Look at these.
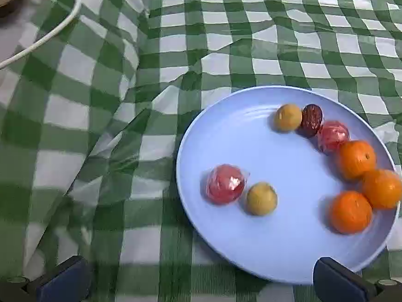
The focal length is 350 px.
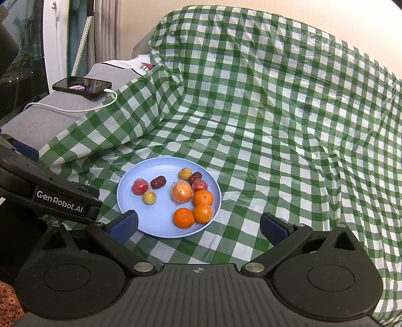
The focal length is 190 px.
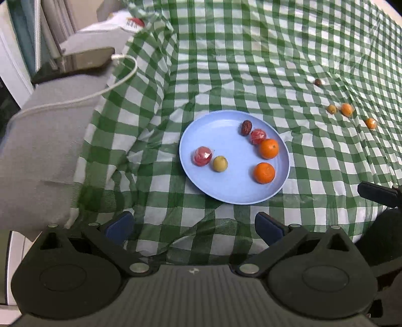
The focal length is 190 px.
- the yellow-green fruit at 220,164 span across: 3 cm
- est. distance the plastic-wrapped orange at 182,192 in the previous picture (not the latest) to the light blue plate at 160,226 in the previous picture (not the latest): 7 cm
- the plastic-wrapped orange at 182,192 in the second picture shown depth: 34 cm
